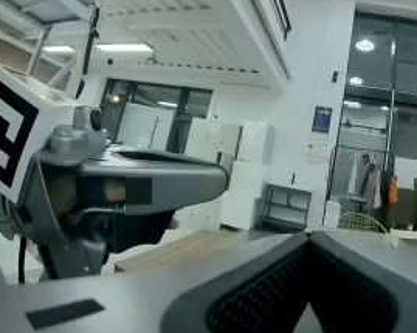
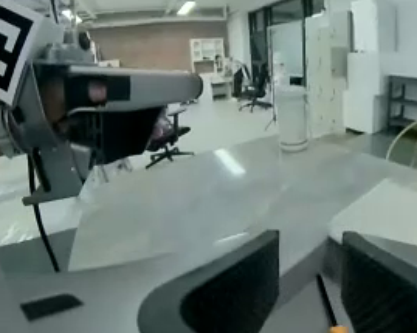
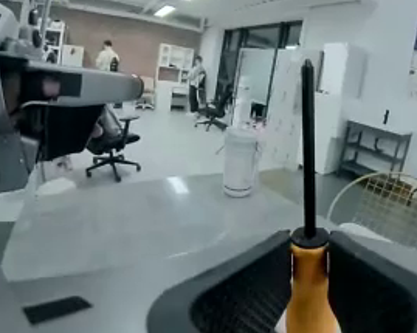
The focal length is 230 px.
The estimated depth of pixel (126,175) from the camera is 303 cm.
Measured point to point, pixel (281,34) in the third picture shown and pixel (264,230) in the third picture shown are 457 cm apart.
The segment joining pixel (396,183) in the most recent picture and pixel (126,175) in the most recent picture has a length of 314 cm.
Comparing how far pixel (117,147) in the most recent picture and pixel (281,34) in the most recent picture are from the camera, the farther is pixel (281,34) in the most recent picture.
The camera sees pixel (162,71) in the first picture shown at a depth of 513 cm.
